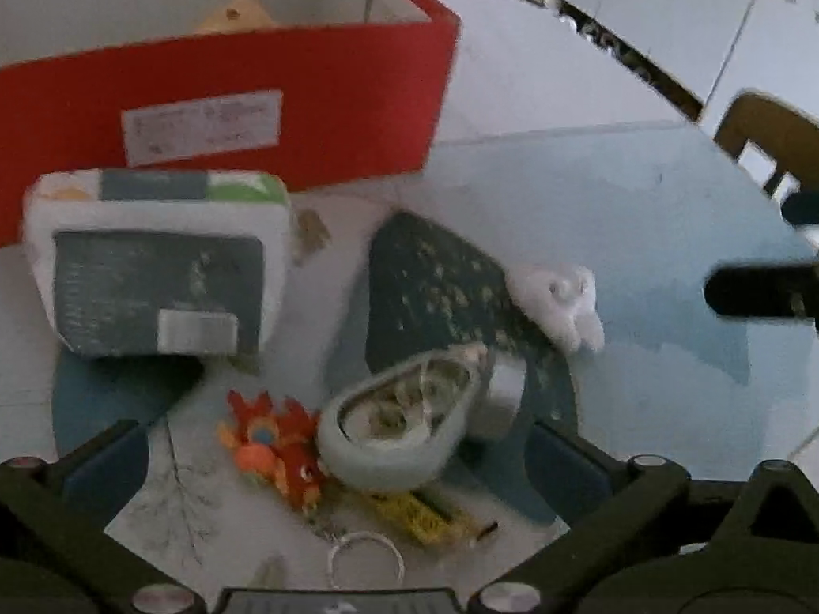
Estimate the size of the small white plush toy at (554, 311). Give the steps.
Actual span ≈ 4.1 cm
Endpoints: (549, 268), (560, 351)
Span in the image = √((560 - 549)² + (351 - 268)²) = 84 px
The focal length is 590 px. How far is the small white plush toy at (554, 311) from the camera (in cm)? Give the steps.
Distance = focal length × actual span / span in the image = 590 × 4.1 / 84 = 28.8 cm
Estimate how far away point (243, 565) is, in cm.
20.2
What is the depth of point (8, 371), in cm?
24.3
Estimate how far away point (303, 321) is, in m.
0.28
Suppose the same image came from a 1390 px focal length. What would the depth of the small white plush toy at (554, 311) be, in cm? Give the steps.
Distance = focal length × actual span / span in the image = 1390 × 4.1 / 84 = 67.8 cm
